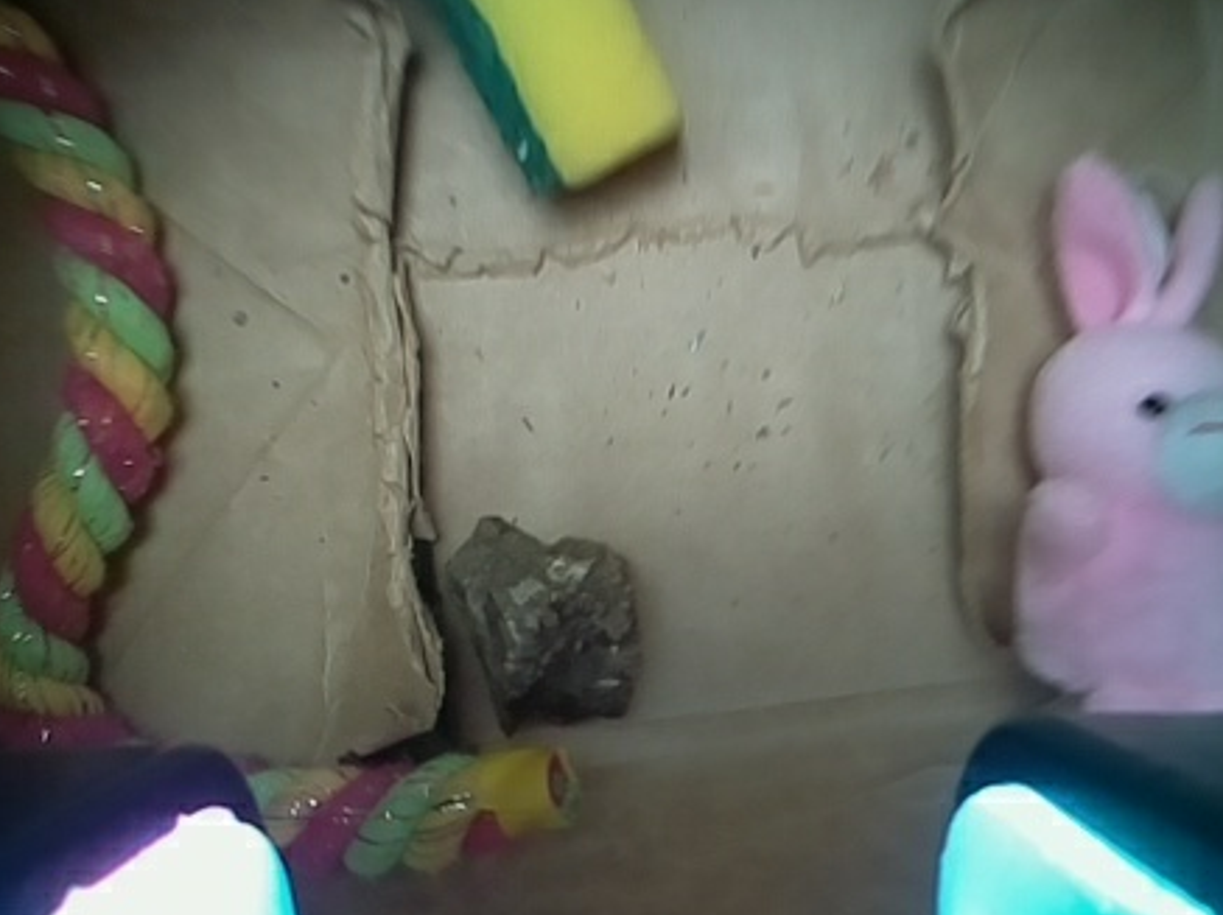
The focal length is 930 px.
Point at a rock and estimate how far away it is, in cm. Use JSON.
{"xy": [544, 608], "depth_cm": 16.1}
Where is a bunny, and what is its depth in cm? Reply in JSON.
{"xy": [1160, 510], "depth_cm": 14.1}
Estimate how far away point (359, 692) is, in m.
0.173
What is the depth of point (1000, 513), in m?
0.170
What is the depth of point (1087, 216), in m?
0.158
